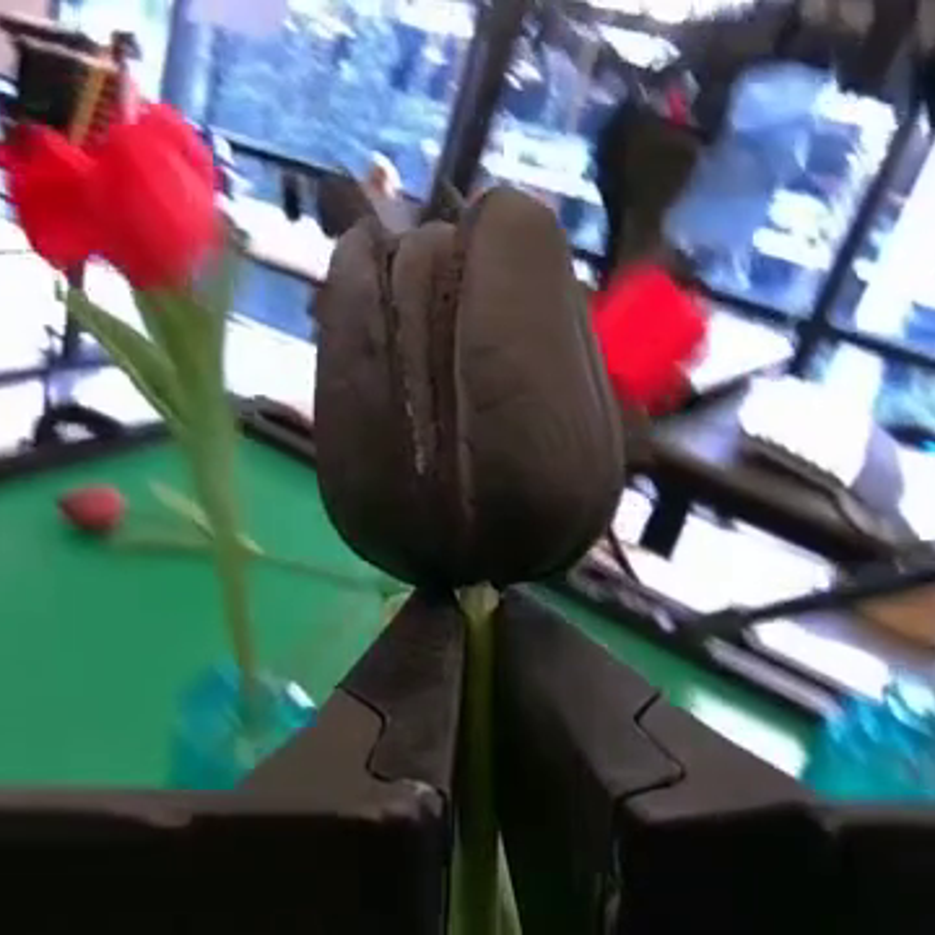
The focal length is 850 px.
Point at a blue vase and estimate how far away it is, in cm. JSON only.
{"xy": [222, 741], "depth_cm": 37.6}
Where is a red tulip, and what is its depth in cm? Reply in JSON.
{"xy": [645, 312], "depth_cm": 29.7}
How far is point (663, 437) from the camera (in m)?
1.05
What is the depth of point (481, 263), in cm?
9.8
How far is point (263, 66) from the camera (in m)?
3.50
